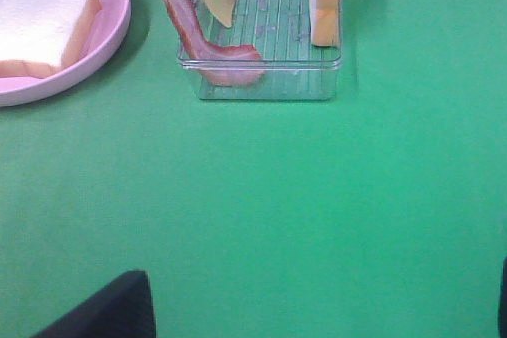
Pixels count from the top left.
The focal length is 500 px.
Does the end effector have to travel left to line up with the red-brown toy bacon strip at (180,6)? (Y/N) Y
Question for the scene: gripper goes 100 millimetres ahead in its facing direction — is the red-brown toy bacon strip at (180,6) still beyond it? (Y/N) Y
